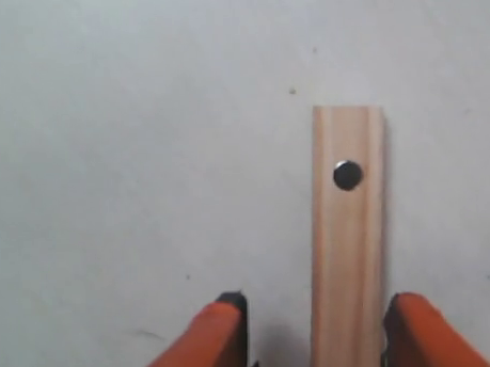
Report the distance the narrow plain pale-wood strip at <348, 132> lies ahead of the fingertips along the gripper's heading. 2 centimetres
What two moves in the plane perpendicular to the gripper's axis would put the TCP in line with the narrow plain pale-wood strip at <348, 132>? 1 centimetre to the right, then 4 centimetres up
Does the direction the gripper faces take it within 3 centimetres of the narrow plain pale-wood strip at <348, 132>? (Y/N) N
